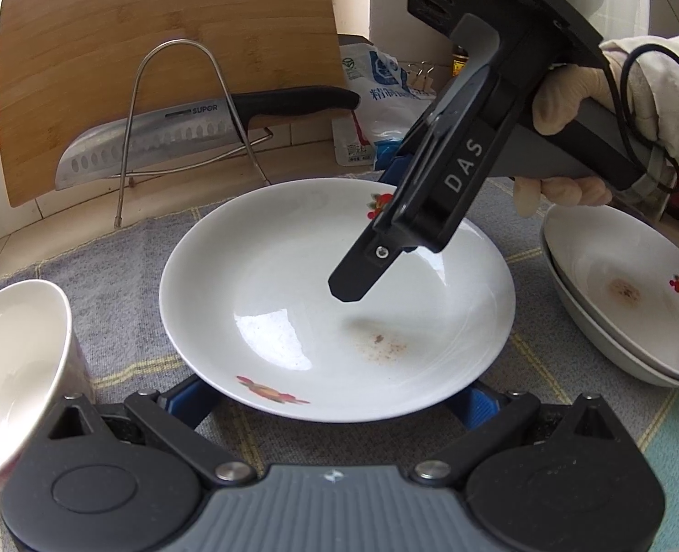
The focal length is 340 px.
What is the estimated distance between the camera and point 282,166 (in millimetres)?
349

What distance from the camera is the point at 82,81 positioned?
20.0 cm

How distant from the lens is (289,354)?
0.156 m

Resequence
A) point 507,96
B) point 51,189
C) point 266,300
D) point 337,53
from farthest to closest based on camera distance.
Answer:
point 337,53
point 51,189
point 266,300
point 507,96

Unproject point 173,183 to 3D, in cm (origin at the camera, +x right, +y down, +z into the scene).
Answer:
(-17.5, -10.0, 32.3)

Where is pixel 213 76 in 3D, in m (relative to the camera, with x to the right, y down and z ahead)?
(-0.112, -0.181, 0.256)

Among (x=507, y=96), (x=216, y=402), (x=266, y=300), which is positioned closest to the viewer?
(x=507, y=96)

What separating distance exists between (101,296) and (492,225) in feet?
0.997

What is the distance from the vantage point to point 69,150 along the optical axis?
21.2cm

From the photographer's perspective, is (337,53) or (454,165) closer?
(454,165)

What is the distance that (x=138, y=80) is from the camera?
21.1cm

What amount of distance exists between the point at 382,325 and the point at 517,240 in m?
0.154

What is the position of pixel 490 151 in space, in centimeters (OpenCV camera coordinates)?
(5.2, -4.3, 10.5)

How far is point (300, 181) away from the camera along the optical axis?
0.234m

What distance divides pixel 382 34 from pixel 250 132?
0.232 meters

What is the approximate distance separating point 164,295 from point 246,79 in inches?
9.20

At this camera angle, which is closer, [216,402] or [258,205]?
[216,402]

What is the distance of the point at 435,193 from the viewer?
10.6 cm

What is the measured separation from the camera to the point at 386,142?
331mm

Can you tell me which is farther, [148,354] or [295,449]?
[148,354]

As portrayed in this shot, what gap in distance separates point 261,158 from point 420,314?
282 mm

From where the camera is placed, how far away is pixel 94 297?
189 millimetres

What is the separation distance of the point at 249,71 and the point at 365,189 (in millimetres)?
171
